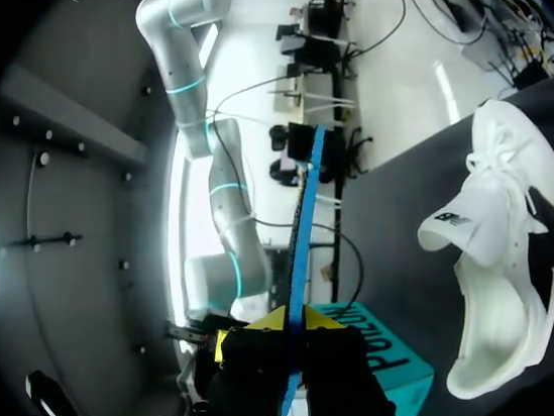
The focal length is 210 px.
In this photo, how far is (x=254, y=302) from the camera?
8.998 feet

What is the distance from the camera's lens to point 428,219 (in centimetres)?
11.2

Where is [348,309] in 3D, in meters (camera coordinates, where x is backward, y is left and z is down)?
(-0.524, -0.198, 0.283)

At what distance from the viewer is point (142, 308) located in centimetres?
268.1

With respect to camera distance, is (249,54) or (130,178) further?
(249,54)

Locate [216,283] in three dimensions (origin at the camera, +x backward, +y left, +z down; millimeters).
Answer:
(-394, 123, 147)

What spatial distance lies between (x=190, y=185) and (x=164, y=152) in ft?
2.193

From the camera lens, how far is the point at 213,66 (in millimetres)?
3290

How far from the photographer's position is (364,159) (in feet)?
7.515

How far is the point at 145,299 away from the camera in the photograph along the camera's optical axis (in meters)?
2.729

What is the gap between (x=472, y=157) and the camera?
130 millimetres

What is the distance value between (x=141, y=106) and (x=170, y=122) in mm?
670

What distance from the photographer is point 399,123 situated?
155.5 cm

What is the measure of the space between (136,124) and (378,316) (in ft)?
12.185

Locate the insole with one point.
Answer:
(304, 210)

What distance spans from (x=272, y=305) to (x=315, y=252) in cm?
98.7

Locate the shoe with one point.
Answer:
(502,272)

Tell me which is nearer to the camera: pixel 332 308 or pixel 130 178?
pixel 332 308

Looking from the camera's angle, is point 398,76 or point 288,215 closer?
point 398,76
